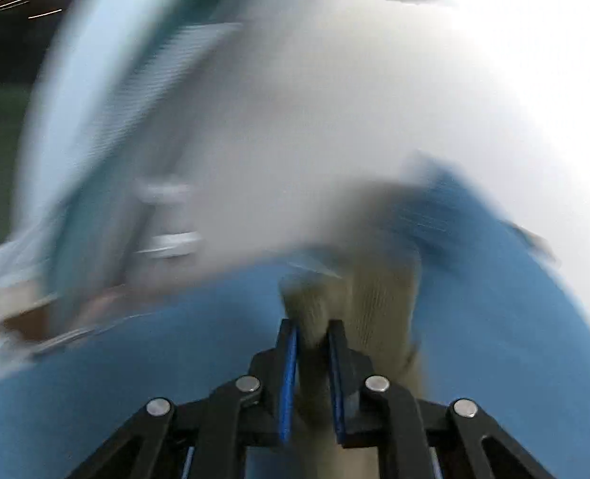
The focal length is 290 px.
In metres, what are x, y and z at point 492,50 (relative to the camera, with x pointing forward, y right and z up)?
(0.367, 0.356, 0.356)

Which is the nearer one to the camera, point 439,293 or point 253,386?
point 253,386

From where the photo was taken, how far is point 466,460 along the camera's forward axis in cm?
4.4

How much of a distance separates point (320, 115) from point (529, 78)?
0.429m

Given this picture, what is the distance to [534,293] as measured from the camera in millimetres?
299

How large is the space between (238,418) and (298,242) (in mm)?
552

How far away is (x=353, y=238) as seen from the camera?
22.21 inches

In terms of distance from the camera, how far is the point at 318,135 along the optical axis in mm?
555

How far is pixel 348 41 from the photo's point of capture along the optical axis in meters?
0.472

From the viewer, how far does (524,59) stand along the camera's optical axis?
0.343 meters

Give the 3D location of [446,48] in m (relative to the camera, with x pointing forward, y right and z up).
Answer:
(0.405, 0.271, 0.357)

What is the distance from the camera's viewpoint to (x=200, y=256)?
0.717 m

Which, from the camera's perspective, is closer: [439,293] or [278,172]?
[439,293]

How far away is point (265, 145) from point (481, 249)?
458 mm

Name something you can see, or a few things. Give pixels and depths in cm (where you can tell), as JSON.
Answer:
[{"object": "sweatshirt", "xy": [376, 310]}, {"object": "blue sofa", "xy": [126, 381]}, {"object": "white wall", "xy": [410, 96], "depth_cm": 46.5}]

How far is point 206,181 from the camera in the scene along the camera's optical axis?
0.671m

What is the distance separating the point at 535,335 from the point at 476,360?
10.1cm

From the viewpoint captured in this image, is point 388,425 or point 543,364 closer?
point 388,425
